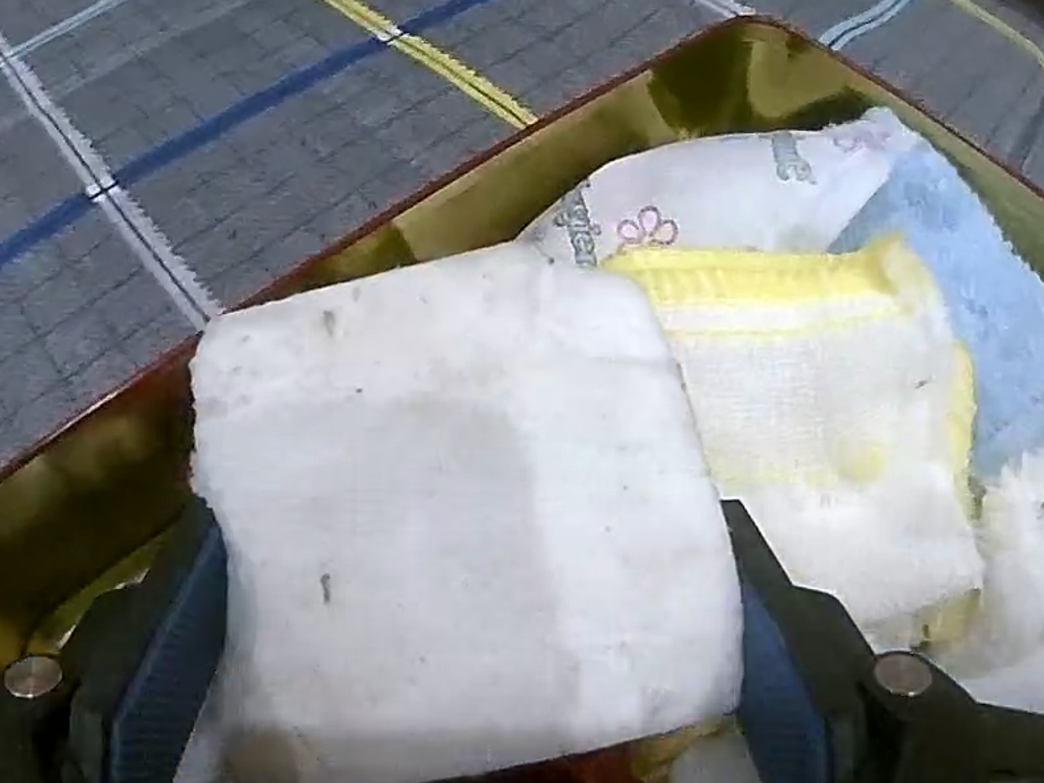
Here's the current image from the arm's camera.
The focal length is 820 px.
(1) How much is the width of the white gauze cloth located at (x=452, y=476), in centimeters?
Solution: about 6 centimeters
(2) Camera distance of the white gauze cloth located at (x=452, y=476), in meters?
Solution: about 0.10 meters
